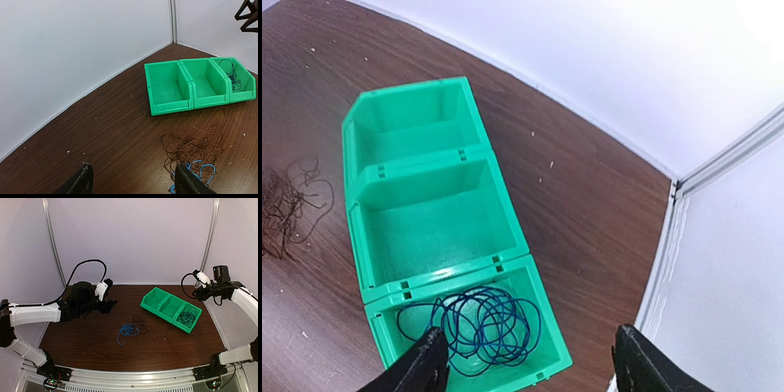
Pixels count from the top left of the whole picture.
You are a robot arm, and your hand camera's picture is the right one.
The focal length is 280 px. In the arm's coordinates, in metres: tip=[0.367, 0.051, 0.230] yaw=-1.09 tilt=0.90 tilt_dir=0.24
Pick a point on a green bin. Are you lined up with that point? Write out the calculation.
Green bin: at (408, 90)
Spot straight below the gripper: (474, 326)
Gap right in the image ~ -0.112 m
Gap up in the image ~ 0.261 m
Image right, in the arm's axes = (cos(yaw), sin(yaw)) = (cos(-1.09), sin(-1.09)) = (0.462, -0.887)
Image up, in the arm's axes = (-sin(yaw), cos(yaw)) = (0.887, 0.462)
Move = gap right * image right + gap up * image up = -0.112 * (0.462, -0.887) + 0.261 * (0.887, 0.462) = (0.180, 0.220) m
New position = tip + move = (0.367, 0.051) + (0.180, 0.220) = (0.547, 0.271) m
Length of the move = sqrt(0.180**2 + 0.220**2) = 0.284 m
Lined up (within 0.02 m)? 0.284 >= 0.02, so no
